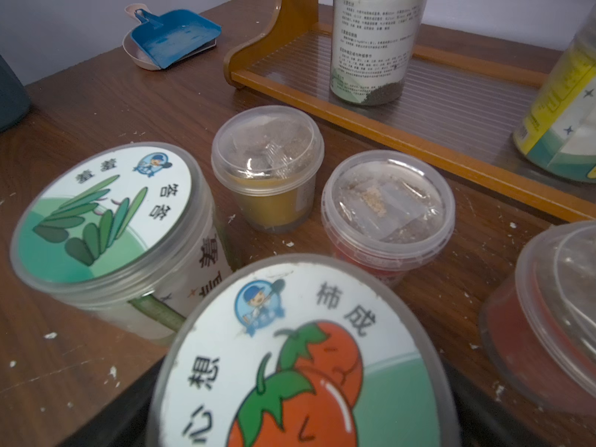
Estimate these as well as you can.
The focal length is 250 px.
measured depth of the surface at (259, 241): 211 mm
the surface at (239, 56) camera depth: 331 mm
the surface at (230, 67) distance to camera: 326 mm
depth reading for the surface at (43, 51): 440 mm
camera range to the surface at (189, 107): 341 mm
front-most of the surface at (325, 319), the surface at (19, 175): the surface at (325, 319)
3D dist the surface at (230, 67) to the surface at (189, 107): 75 mm
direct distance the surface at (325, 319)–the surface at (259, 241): 139 mm
